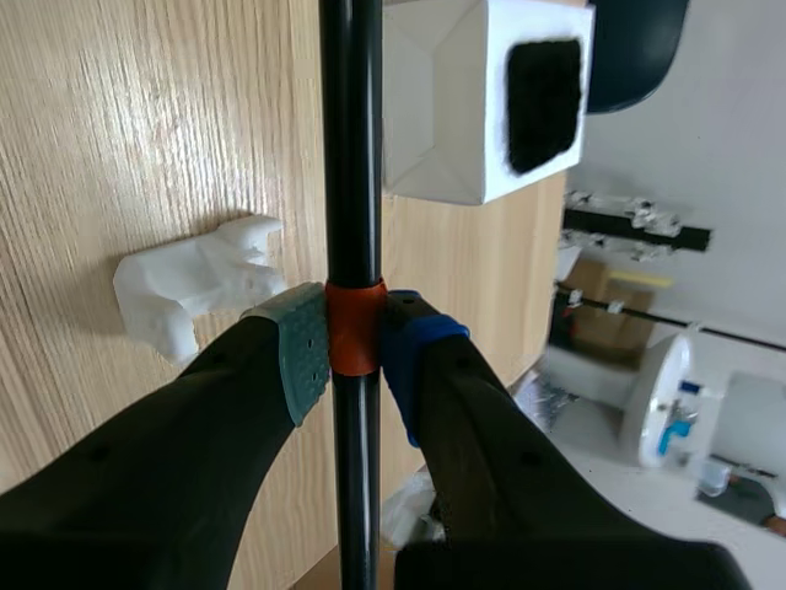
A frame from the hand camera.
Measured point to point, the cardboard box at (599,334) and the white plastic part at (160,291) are 2.333 m apart.
